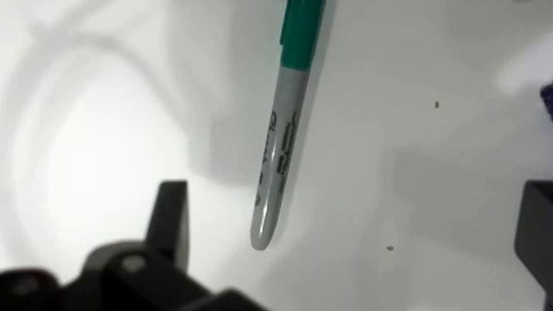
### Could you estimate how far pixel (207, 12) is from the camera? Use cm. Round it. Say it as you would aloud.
twenty-six centimetres

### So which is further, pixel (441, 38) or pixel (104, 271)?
pixel (441, 38)

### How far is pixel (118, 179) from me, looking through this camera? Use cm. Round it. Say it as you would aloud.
twenty-eight centimetres

